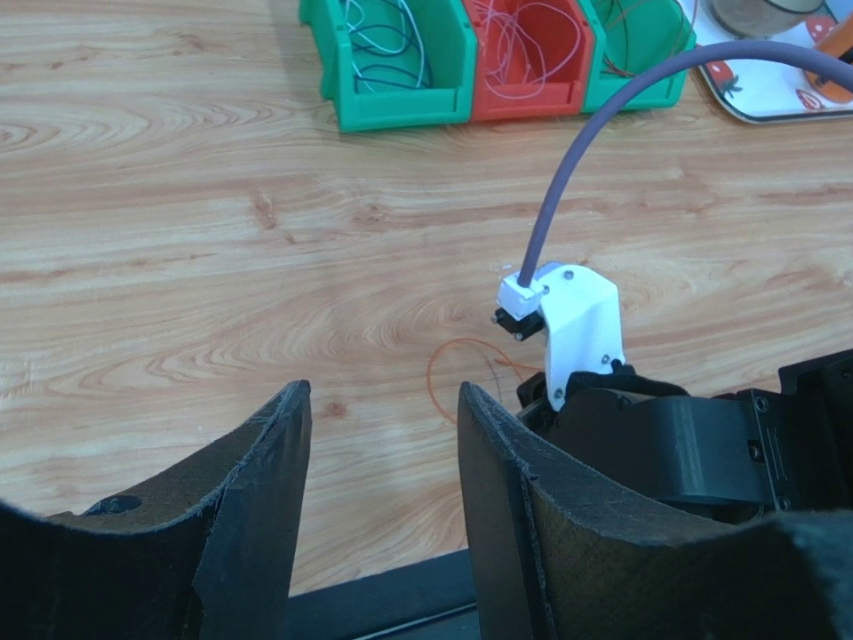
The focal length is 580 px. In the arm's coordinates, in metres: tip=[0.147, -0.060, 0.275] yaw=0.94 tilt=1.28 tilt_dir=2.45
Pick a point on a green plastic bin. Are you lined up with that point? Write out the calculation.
Green plastic bin: pixel (381, 108)
Going straight down, the gripper lands at: (296, 502)
Gap right in the picture ≈ 0.043 m
Gap up in the picture ≈ 0.315 m
Picture right, in the arm's axes = (cos(yaw), sin(yaw)) = (cos(0.94), sin(0.94)) = (0.590, 0.808)
Picture up, in the arm's axes = (-sin(yaw), cos(yaw)) = (-0.808, 0.590)
Move = gap right × picture right + gap up × picture up = 0.043 × (0.590, 0.808) + 0.315 × (-0.808, 0.590) = (-0.229, 0.221) m
Target = tip + move = (0.147, -0.060) + (-0.229, 0.221) = (-0.082, 0.161) m
Distance to move = √((-0.229)² + 0.221²) = 0.318 m
Lined up (within 0.02 m)? 0.318 ≥ 0.02, so no
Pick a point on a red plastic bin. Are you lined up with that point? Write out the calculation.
Red plastic bin: pixel (515, 99)
Going straight down, the gripper lands at: (296, 502)
Gap right in the picture ≈ 0.166 m
Gap up in the picture ≈ 0.352 m
Picture right, in the arm's axes = (cos(yaw), sin(yaw)) = (cos(0.94), sin(0.94)) = (0.590, 0.808)
Picture up, in the arm's axes = (-sin(yaw), cos(yaw)) = (-0.808, 0.590)
Move = gap right × picture right + gap up × picture up = 0.166 × (0.590, 0.808) + 0.352 × (-0.808, 0.590) = (-0.186, 0.342) m
Target = tip + move = (0.147, -0.060) + (-0.186, 0.342) = (-0.039, 0.282) m
Distance to move = √((-0.186)² + 0.342²) = 0.389 m
Lined up (within 0.02 m)? 0.389 ≥ 0.02, so no
